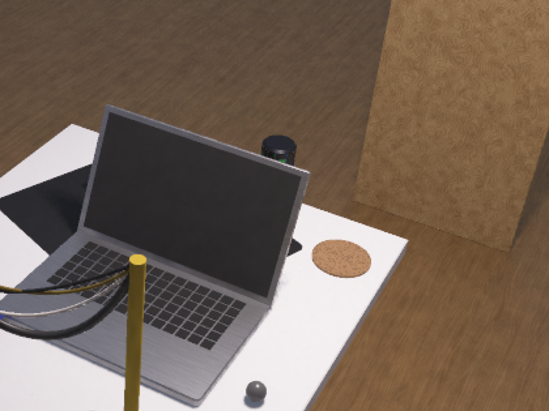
Q1. distance camera the coaster at (341, 258)
I need it in metres. No need to be exact. Just the number.
A1. 1.5

Q2. Is the spot at (33, 277) in excess of 1 m from the lens? Reply YES or NO.
A2. YES.

Q3. Estimate how far from the lens the laptop at (191, 247) is. I need it in metres. No need to be exact. Just the number.
A3. 1.4

Q4. Could you estimate how far the spot at (222, 256) is from the camera? I need it in metres. No need to be exact. Just the number.
A4. 1.4

Q5. How far away from the viewer does the spot at (216, 249) sit? I need it in metres. No need to be exact. Just the number.
A5. 1.4

Q6. Could you estimate how far the spot at (161, 218) is from the camera? I need it in metres. No need to be exact. Just the number.
A6. 1.4

